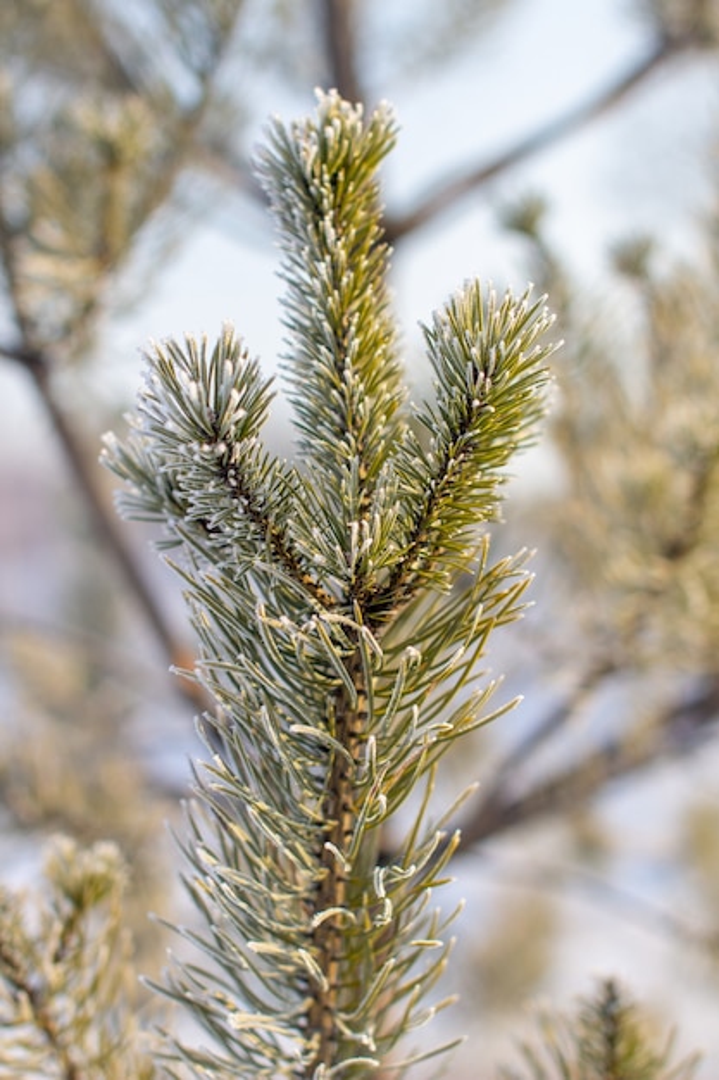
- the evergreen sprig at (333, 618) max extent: 32.2 cm
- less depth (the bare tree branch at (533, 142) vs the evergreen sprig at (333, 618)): the evergreen sprig
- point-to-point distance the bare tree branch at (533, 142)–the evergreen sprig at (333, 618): 62.4 cm
